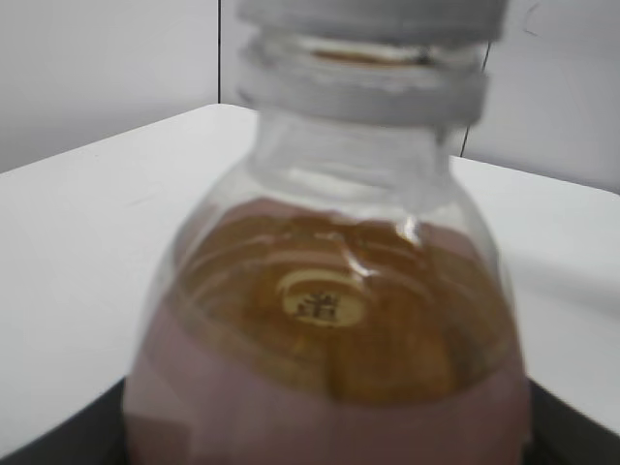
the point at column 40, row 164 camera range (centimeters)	48.8
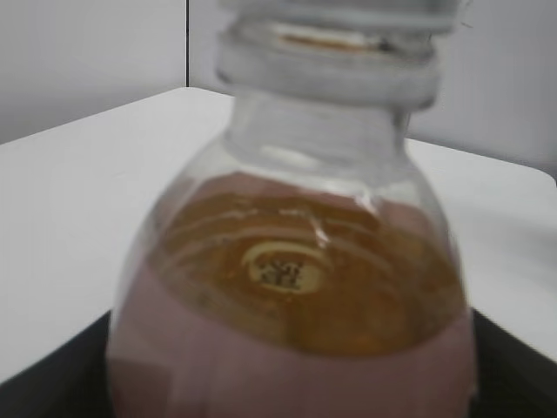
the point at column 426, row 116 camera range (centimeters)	62.7
